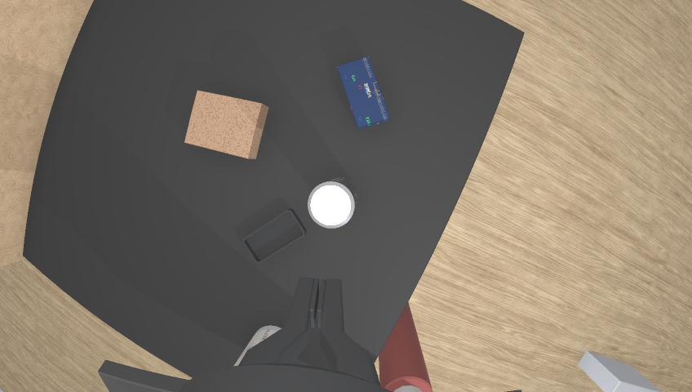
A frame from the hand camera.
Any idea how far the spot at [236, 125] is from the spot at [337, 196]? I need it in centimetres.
~20 centimetres

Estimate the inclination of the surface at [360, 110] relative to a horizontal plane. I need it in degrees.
~0 deg

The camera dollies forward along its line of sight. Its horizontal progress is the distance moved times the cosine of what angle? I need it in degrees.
~84 deg

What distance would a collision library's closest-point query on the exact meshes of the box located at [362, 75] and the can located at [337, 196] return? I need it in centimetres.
~7 centimetres

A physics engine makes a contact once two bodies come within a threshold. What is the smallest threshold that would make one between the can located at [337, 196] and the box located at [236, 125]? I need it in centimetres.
~11 centimetres

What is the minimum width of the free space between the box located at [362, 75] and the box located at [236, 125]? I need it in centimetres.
~12 centimetres

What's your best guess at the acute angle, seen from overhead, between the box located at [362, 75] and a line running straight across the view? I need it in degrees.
~72 deg

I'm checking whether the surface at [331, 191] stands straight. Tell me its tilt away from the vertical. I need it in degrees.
~90 deg

